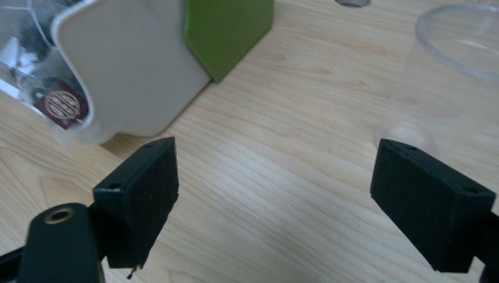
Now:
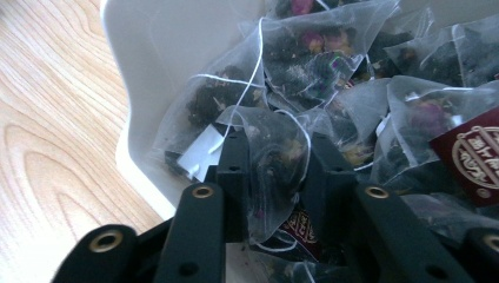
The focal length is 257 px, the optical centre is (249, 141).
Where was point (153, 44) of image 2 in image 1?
out of view
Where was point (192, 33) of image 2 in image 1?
out of view
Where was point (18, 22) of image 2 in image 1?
out of view
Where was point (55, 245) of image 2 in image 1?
out of view
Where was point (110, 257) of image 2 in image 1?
on the gripper
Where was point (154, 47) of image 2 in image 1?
out of view
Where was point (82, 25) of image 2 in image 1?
out of view
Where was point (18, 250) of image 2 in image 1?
out of view
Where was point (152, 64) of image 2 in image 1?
out of view
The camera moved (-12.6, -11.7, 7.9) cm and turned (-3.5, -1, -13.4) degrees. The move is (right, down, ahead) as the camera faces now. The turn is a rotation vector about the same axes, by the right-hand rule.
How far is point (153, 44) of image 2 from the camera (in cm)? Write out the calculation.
Same point in image 1: out of view, so can't triangulate
Estimated depth ~ 9.3 cm
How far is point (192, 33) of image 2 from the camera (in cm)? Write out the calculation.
Same point in image 1: out of view, so can't triangulate
Estimated depth ~ 10.3 cm
